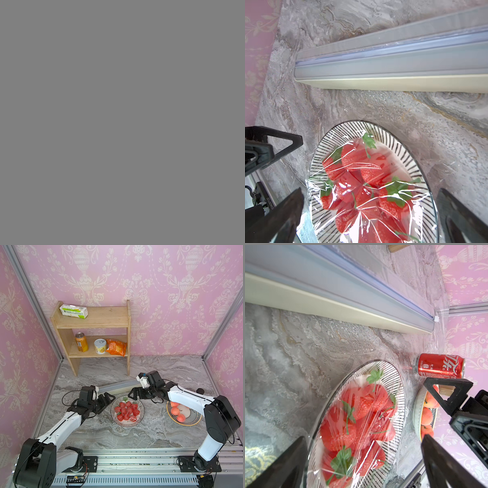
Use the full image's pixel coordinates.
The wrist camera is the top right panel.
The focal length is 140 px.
The off-center distance of the wrap seen at x=363, y=189 from the gripper centerline is 0.7 cm to the left.
The wrap seen at x=363, y=189 sits 16.9 cm from the camera.
